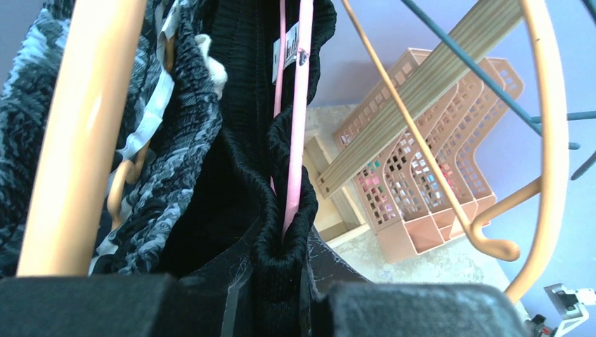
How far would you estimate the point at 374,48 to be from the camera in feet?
2.130

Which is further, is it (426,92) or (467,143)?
(467,143)

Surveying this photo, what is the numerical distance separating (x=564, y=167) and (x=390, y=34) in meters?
0.572

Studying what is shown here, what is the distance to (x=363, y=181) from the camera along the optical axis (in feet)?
2.189

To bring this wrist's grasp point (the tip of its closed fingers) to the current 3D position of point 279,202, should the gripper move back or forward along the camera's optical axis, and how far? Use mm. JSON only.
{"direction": "back", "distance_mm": 25}

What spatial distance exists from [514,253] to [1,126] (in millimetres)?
240

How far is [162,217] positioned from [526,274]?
0.588ft

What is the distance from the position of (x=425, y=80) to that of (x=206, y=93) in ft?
1.082

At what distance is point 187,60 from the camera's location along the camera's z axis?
0.141 meters

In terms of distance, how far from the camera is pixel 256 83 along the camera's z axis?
17.0 cm

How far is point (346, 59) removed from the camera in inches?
25.32

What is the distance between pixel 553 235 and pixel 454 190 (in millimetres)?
654

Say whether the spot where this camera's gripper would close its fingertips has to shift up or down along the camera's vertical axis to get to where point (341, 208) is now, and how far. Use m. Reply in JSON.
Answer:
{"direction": "down", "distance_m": 0.052}

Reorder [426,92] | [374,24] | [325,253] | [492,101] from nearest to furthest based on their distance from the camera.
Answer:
[325,253], [426,92], [374,24], [492,101]

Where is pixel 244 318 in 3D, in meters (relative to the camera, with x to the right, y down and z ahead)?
(-0.013, 0.033, 0.068)

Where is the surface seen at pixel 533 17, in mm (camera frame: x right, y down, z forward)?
(111, -74, 143)

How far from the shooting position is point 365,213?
664 millimetres

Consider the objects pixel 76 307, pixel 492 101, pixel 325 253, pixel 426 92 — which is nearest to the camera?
pixel 76 307

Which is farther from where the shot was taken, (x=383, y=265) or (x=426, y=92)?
(x=383, y=265)

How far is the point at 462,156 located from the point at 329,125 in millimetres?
368

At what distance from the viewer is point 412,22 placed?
2.058 feet

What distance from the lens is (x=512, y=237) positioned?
2.484ft

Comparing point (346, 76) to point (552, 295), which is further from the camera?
point (346, 76)

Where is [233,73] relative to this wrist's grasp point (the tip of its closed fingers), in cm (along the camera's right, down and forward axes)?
(-3.1, -8.0, 2.2)

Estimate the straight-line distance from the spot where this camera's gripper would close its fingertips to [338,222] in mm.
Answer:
480

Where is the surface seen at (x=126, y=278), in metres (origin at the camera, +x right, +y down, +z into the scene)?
(-0.020, 0.012, 0.034)

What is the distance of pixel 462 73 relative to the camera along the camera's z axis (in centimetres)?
35.0
